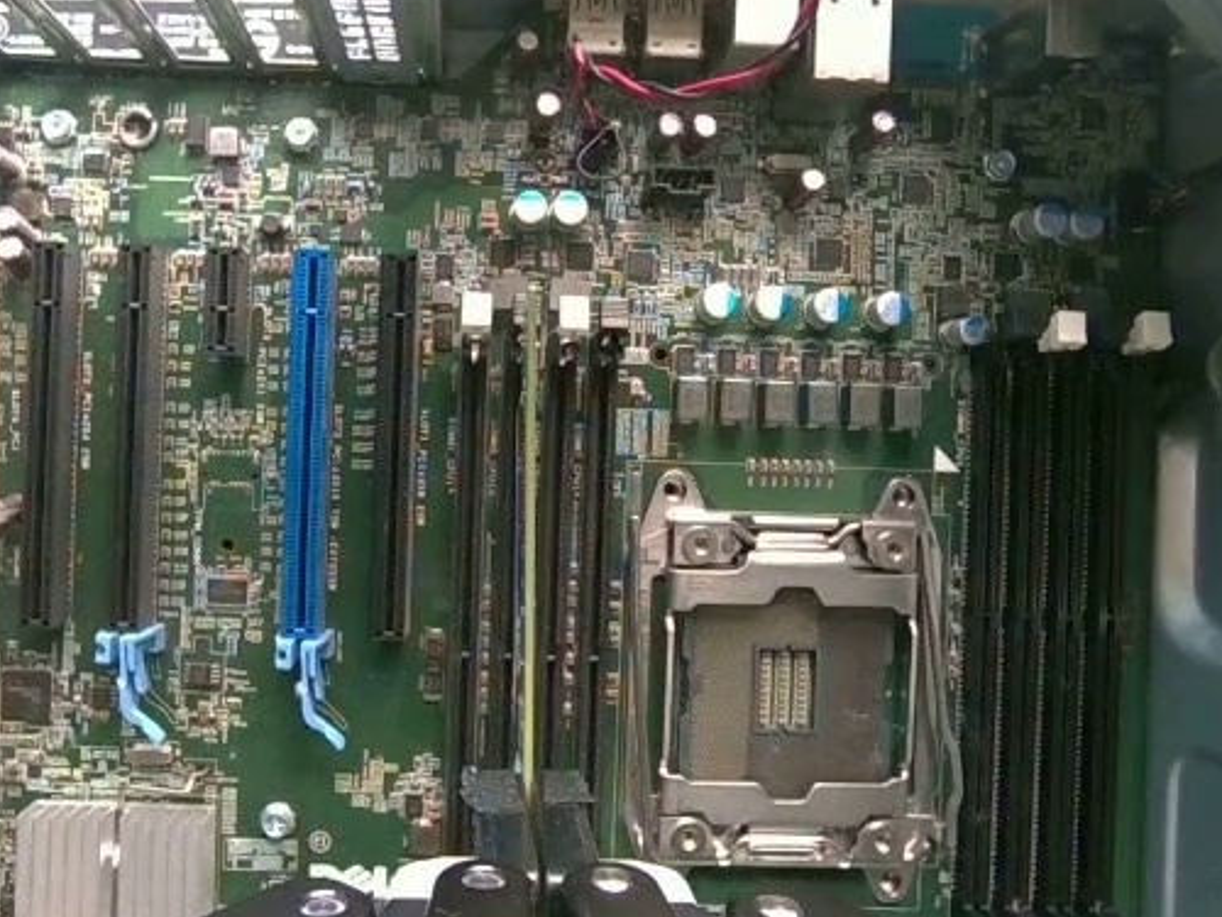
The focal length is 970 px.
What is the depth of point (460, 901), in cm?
9.3
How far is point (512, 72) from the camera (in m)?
0.236
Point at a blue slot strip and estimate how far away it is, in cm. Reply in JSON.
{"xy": [304, 644], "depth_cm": 21.9}
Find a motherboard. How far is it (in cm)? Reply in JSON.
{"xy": [370, 453], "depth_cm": 23.5}
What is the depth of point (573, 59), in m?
0.222
